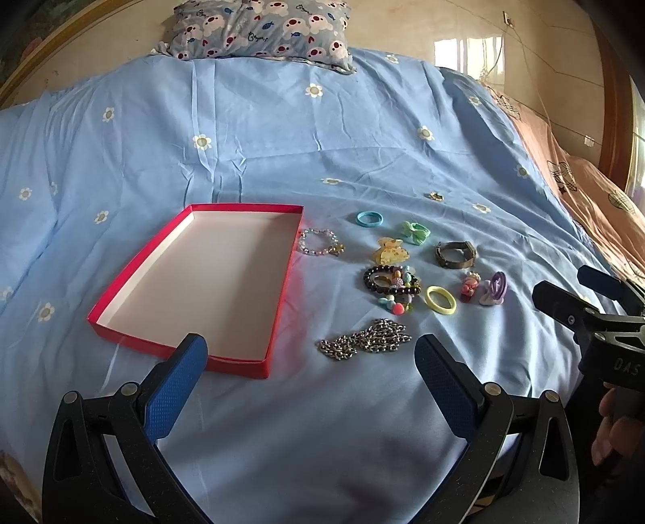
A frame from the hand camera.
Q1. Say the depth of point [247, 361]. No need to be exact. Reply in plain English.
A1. Maybe 17 centimetres.

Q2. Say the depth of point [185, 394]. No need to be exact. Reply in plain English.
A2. Maybe 8 centimetres.

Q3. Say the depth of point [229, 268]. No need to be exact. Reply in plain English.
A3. Maybe 30 centimetres.

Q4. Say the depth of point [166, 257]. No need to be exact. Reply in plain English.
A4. Maybe 32 centimetres.

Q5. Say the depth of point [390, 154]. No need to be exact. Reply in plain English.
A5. Maybe 56 centimetres.

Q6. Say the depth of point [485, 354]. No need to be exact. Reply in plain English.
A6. Maybe 17 centimetres.

